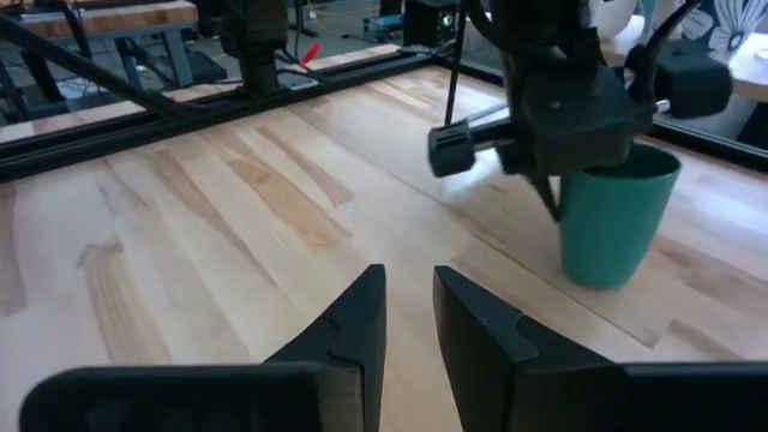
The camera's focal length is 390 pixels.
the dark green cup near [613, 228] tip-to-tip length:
11 centimeters
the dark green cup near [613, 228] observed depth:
28 centimeters
